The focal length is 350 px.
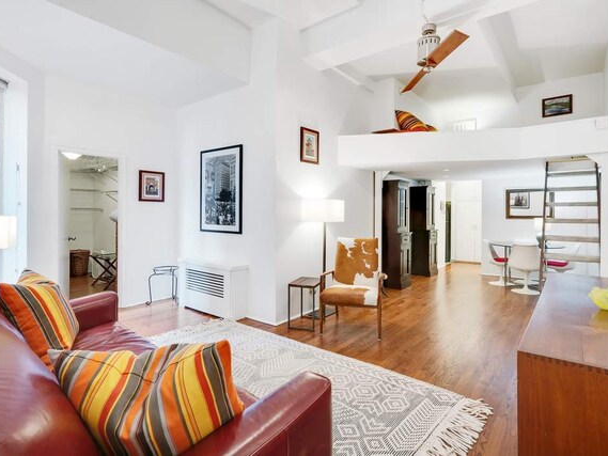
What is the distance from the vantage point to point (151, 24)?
3.09 metres

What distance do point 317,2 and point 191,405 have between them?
3.77 metres

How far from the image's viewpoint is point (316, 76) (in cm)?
436

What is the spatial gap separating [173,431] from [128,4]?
3355 mm

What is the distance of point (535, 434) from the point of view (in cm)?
106

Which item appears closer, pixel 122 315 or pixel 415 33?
pixel 415 33

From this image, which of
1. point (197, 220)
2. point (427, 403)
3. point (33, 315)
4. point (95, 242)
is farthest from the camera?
point (95, 242)

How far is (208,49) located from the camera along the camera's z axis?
3568mm

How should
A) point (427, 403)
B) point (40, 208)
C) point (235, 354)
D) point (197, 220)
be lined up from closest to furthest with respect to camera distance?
1. point (427, 403)
2. point (235, 354)
3. point (40, 208)
4. point (197, 220)

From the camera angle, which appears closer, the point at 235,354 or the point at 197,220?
the point at 235,354

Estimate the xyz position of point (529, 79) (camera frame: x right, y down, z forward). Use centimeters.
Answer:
(380, -250, 576)

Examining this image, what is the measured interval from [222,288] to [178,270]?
104 centimetres

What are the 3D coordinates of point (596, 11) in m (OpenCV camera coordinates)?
(3.24, -2.40, 3.76)

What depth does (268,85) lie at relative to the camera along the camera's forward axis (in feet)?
12.7

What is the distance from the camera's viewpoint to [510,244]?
20.0 feet

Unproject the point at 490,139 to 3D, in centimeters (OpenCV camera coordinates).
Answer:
(236, -112, 432)

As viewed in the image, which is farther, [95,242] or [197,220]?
[95,242]

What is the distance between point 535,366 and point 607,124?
13.1 ft

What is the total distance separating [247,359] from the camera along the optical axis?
9.56ft

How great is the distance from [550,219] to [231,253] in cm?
422

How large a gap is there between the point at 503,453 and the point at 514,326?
2369 millimetres

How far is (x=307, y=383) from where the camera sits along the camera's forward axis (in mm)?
1190

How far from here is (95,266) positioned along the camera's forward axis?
6.72 meters
